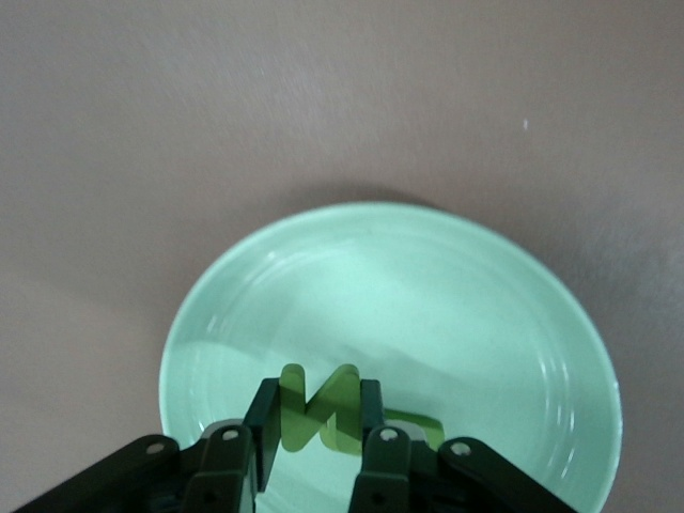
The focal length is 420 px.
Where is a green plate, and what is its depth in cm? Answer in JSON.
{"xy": [476, 342], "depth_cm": 18.8}
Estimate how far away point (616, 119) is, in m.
0.17
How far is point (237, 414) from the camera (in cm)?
21.2
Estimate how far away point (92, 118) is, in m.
0.20
